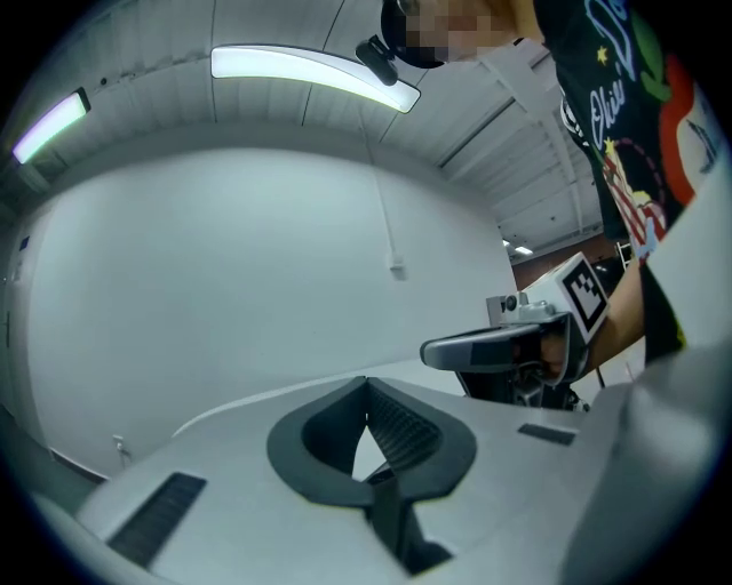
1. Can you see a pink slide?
No.
